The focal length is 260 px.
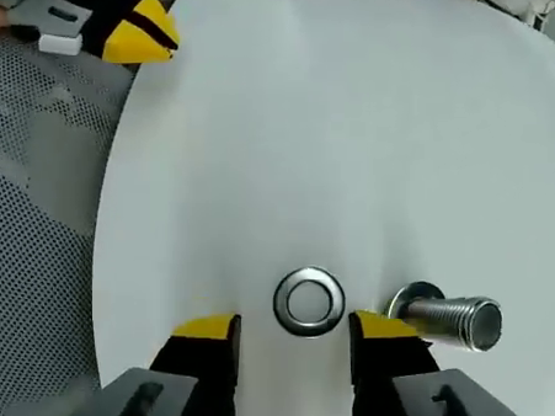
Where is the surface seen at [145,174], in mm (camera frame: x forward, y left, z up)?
(158, 89, 22)

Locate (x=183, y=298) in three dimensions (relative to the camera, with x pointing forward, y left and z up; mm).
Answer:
(131, 52, -50)

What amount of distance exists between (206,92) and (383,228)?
15.6 cm

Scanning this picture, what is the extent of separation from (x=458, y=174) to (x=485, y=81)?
13.7 centimetres

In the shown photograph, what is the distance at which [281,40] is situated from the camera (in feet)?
0.64

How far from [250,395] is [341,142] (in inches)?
6.24

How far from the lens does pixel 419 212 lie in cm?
13.9

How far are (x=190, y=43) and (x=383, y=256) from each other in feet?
0.80

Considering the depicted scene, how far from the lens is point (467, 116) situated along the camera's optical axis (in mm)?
160

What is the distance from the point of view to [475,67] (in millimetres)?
181

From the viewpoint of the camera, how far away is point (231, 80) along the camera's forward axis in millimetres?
180

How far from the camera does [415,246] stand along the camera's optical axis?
132mm

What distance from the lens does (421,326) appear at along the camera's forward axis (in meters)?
0.09

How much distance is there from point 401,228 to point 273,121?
105 millimetres

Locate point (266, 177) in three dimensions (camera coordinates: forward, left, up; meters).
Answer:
(0.151, 0.006, 0.018)

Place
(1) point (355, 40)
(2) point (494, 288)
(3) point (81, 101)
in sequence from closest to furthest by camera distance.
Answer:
(2) point (494, 288) → (3) point (81, 101) → (1) point (355, 40)

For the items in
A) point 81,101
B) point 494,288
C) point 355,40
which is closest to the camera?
point 494,288

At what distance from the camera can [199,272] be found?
13.6 cm

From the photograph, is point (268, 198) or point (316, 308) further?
point (268, 198)

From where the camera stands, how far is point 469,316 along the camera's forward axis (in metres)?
0.06

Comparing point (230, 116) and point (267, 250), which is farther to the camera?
point (230, 116)

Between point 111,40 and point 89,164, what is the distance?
0.340ft

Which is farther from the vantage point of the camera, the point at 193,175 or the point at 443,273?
the point at 193,175
